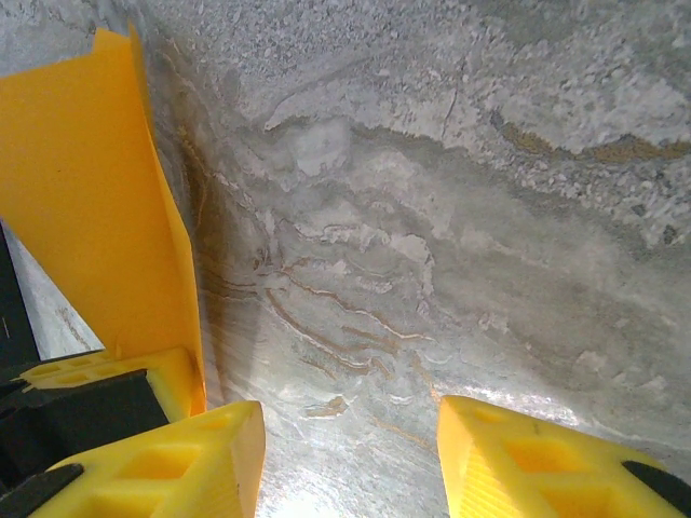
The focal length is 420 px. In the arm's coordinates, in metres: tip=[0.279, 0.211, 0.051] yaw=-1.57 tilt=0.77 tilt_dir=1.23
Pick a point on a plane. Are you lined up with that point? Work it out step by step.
Plane: pixel (86, 215)
Spot straight below the gripper: (436, 364)
Error right in the image: about -0.137 m
Error up in the image: about 0.038 m
Image right, in the arm's axes = (cos(yaw), sin(yaw)) = (cos(-1.57), sin(-1.57)) = (0.001, -1.000)
Image up, in the arm's axes = (-sin(yaw), cos(yaw)) = (1.000, 0.001)
Move = error right * image right + error up * image up = -0.137 * (0.001, -1.000) + 0.038 * (1.000, 0.001) = (0.038, 0.137) m
New position = tip + move = (0.279, 0.211) + (0.038, 0.137) = (0.317, 0.348) m
Length of the move = sqrt(0.038^2 + 0.137^2) = 0.142 m
Lined up (within 0.02 m)? 0.142 >= 0.02, so no
